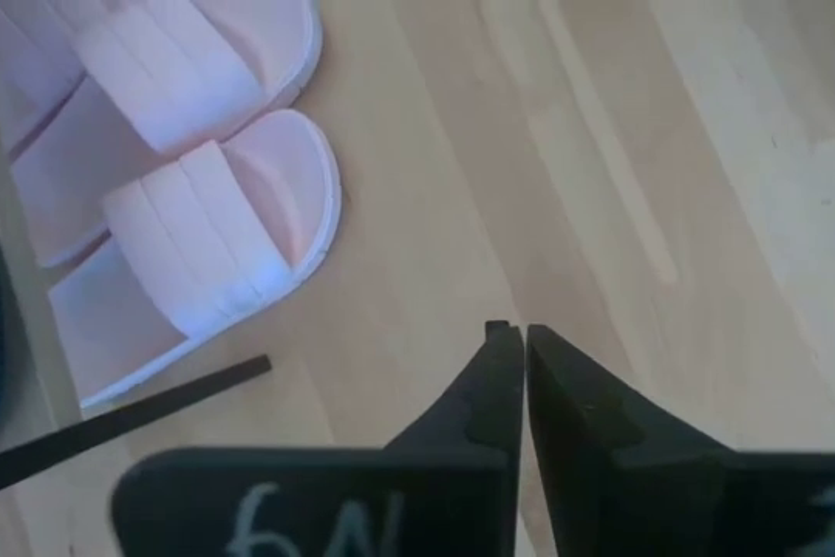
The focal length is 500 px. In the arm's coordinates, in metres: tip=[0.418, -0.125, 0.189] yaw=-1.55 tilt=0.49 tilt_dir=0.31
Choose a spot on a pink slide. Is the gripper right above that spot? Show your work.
Pink slide: at (221, 223)
Spot straight below the gripper: (539, 342)
Error right in the picture ≈ -0.179 m
Error up in the picture ≈ 0.067 m
Picture right, in the arm's axes = (cos(yaw), sin(yaw)) = (cos(-1.55), sin(-1.55)) = (0.021, -1.000)
Picture up, in the arm's axes = (-sin(yaw), cos(yaw)) = (1.000, 0.021)
Move = error right × picture right + error up × picture up = -0.179 × (0.021, -1.000) + 0.067 × (1.000, 0.021) = (0.063, 0.180) m
New position = tip + move = (0.418, -0.125) + (0.063, 0.180) = (0.481, 0.055) m
Length of the move = √(0.063² + 0.180²) = 0.191 m
Lined up (within 0.02 m)? 0.191 ≥ 0.02, so no
